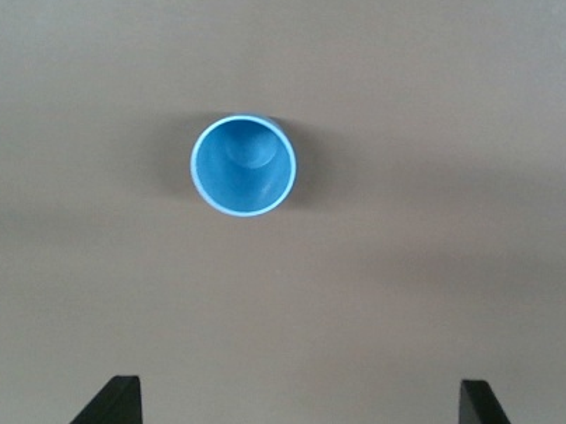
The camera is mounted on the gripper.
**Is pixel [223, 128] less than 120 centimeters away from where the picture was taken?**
yes

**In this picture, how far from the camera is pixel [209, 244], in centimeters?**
Around 54.3 centimeters.

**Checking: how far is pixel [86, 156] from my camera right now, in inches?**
20.5 inches, roughly.

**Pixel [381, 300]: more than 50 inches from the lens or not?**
no

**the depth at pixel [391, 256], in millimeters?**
540 millimeters.

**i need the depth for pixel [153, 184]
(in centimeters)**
52.7 centimeters from the camera.

